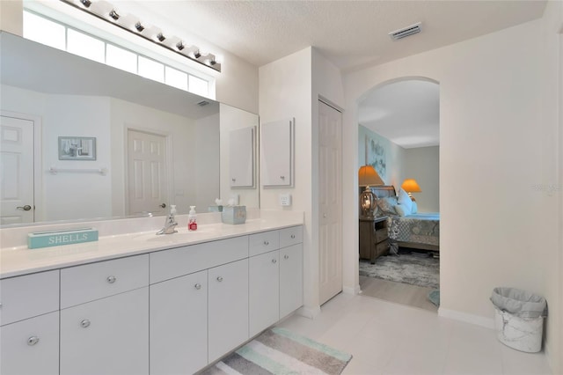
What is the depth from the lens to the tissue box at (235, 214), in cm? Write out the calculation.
Edge pixels: (221, 214), (246, 214)
Real size across the view ≈ 22.9 cm
Size in the image = 246 - 221 = 25 px
Focal length ≈ 260 px
Depth = focal length · real size / size in the image = 260 · 22.9 / 25 = 238.2 cm
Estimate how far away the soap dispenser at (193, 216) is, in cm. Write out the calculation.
Edge pixels: (192, 205), (192, 231)
Real size across the view ≈ 20.1 cm
Size in the image = 231 - 205 = 26 px
Depth = focal length · real size / size in the image = 260 · 20.1 / 26 = 201.0 cm
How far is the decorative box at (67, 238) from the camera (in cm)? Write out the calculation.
Edge pixels: (27, 241), (98, 235)
Real size across the view ≈ 38.8 cm
Size in the image = √((98 - 27)² + (241 - 235)²) = 71 px
Depth = focal length · real size / size in the image = 260 · 38.8 / 71 = 142.1 cm
